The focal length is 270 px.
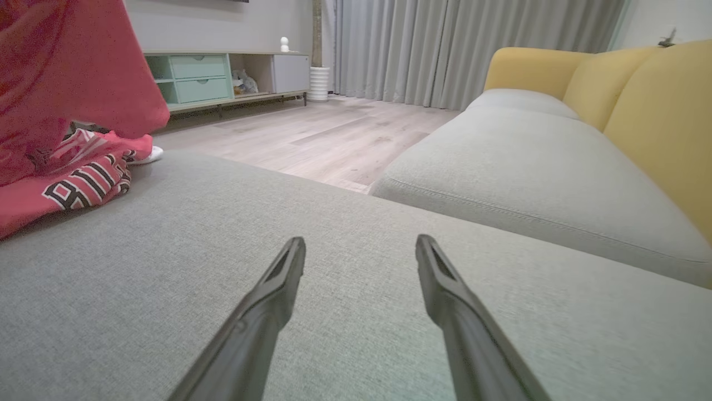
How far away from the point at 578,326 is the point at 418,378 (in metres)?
0.123

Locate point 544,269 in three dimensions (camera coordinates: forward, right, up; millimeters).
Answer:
(239, 166, -42)

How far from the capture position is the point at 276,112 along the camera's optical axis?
8.422 ft

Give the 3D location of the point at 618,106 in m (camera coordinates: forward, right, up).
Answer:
(1.050, 1.052, 0.467)

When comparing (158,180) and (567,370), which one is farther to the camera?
(158,180)

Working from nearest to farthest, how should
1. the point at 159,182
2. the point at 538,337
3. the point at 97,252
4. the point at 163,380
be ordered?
1. the point at 163,380
2. the point at 538,337
3. the point at 97,252
4. the point at 159,182

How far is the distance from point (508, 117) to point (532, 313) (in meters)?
0.950

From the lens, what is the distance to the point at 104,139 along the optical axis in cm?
31.2

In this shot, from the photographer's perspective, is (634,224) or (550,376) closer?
(550,376)

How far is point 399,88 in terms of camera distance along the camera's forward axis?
135.30 inches

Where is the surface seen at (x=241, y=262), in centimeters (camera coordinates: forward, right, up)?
(21.6, -9.1, -3.2)

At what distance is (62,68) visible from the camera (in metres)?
0.242

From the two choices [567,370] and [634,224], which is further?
[634,224]

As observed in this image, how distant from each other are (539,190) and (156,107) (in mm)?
577

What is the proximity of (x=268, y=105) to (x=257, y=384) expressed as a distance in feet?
10.353

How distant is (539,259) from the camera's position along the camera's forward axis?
0.254m

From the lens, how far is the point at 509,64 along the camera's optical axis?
2.211 metres

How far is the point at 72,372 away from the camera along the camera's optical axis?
0.457 ft

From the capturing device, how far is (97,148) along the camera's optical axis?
0.981 ft

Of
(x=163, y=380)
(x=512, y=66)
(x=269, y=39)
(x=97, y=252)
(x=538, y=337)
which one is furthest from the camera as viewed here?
(x=269, y=39)

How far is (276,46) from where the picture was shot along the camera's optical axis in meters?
2.749

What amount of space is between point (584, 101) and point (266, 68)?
2375 mm

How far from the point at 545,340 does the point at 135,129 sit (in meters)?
0.469
